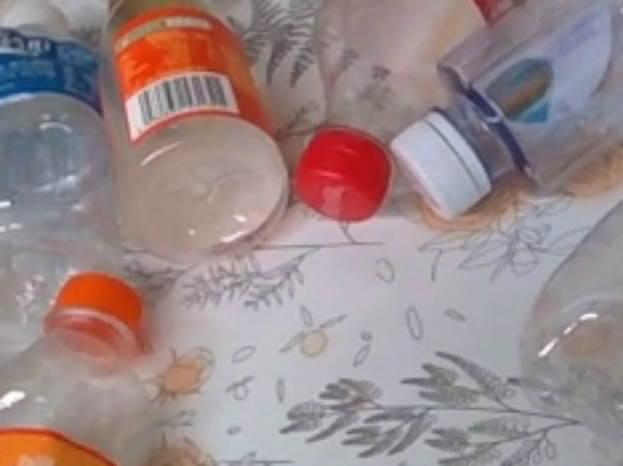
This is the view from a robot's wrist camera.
- Suppose a gust pushed the white cap located at <440, 166> rightward in the camera's view. Would that bring it nearer to the loose red cap located at <342, 177> side to side?
- No.
- If the white cap located at <440, 166> had been mistakenly moved to exactly where the loose red cap located at <342, 177> is, which way would it need to go back in the image, left or right?
- Right.
